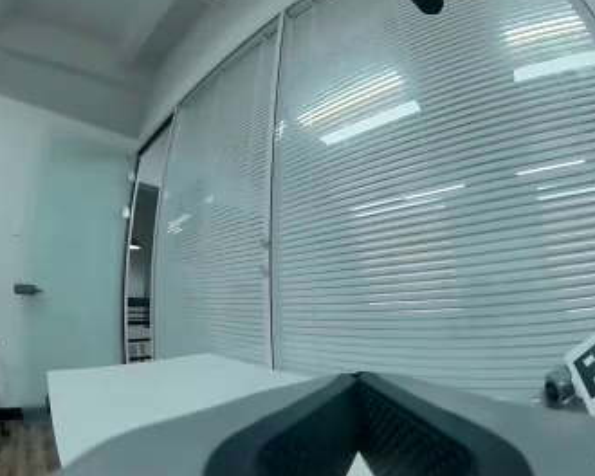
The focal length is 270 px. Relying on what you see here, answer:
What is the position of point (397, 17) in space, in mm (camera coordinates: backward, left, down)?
(-753, -314, -786)

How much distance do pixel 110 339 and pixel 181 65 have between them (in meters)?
2.50

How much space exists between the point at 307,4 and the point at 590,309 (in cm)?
162.4

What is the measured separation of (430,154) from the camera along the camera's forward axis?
62.5cm

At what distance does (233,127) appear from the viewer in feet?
4.27

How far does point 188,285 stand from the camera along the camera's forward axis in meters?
1.35

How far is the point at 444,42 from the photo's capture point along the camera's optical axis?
24.67 inches

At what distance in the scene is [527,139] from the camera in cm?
45.9

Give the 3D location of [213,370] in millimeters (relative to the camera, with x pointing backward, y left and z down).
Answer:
(-841, 288, 431)

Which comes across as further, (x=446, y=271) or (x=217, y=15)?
(x=217, y=15)

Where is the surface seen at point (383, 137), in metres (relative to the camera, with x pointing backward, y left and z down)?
(-0.727, -0.240, -0.294)

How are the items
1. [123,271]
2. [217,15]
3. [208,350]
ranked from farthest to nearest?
[123,271] → [217,15] → [208,350]

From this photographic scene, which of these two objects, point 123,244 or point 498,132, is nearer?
point 498,132

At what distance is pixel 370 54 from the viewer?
805 mm

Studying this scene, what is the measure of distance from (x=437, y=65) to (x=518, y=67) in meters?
0.23

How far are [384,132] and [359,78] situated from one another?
0.26 meters

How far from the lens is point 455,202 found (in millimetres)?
565

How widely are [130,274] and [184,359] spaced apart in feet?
6.26

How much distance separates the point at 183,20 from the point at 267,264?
2875mm

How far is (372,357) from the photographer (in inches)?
25.67

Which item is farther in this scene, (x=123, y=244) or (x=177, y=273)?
(x=123, y=244)

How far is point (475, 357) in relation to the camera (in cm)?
48.0

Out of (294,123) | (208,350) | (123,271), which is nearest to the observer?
(294,123)
